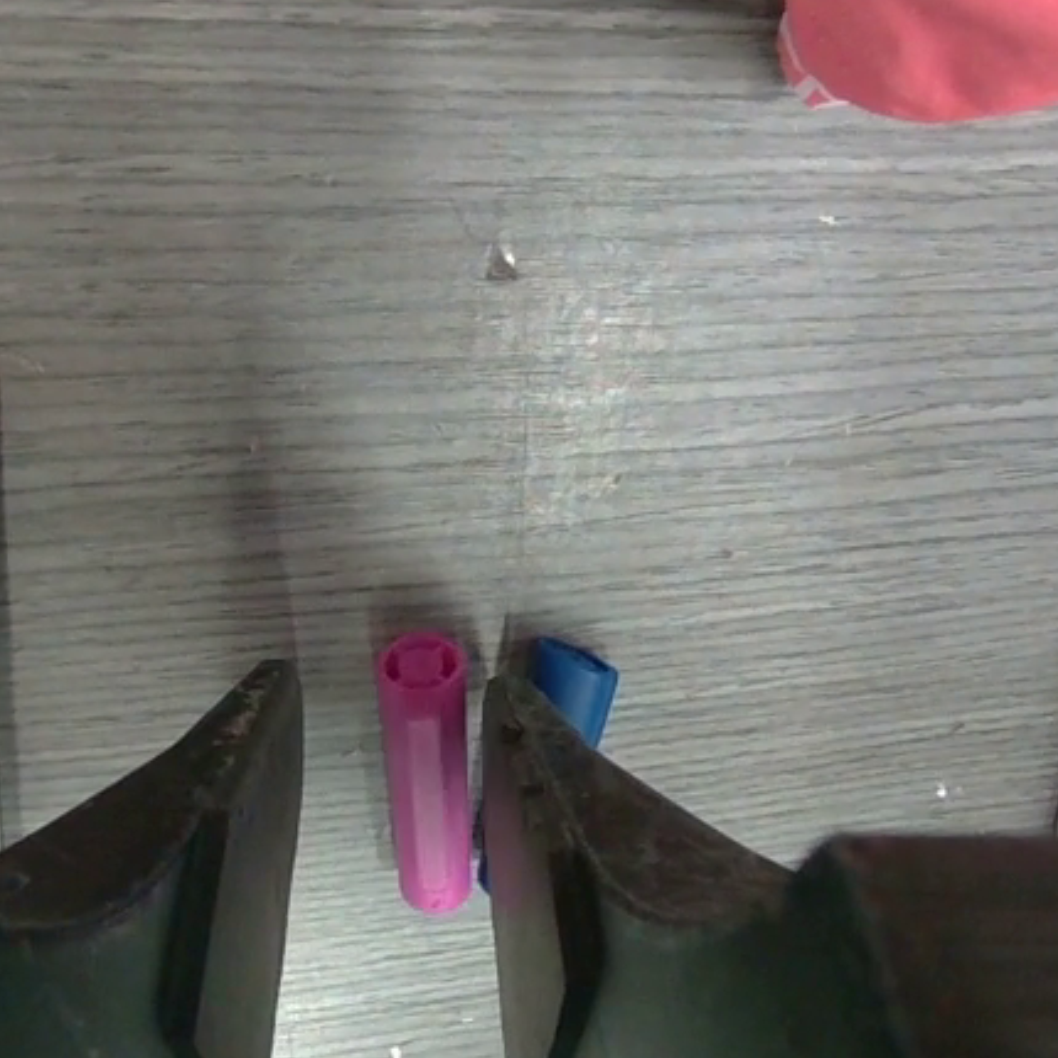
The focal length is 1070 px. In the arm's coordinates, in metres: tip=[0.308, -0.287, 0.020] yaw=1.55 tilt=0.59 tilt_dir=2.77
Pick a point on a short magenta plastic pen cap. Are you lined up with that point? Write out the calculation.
Short magenta plastic pen cap: pixel (421, 670)
Where the gripper would land: (385, 687)
Offset right in the picture ≈ 0.004 m
Offset up in the picture ≈ 0.004 m
Picture right, in the arm's axes = (cos(yaw), sin(yaw)) = (cos(1.55), sin(1.55)) = (0.021, 1.000)
Picture up, in the arm's axes = (-sin(yaw), cos(yaw)) = (-1.000, 0.021)
Move = offset right · picture right + offset up · picture up = 0.004 · (0.021, 1.000) + 0.004 · (-1.000, 0.021) = (-0.004, 0.004) m
Goal = tip + move = (0.308, -0.287) + (-0.004, 0.004) = (0.304, -0.283) m
Length of the move = √((-0.004)² + 0.004²) = 0.006 m
Lined up (within 0.02 m)? 0.006 < 0.02, so yes
